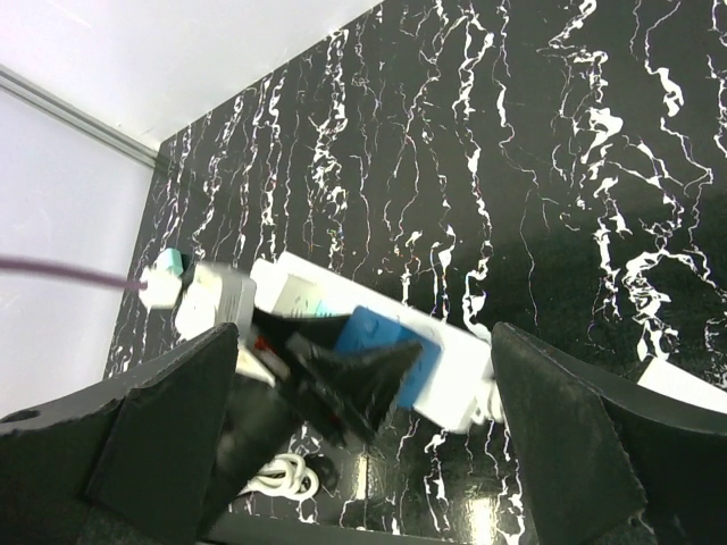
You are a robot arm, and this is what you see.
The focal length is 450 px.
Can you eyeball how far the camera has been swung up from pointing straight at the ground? 42 degrees
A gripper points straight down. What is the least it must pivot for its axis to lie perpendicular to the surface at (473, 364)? 10 degrees
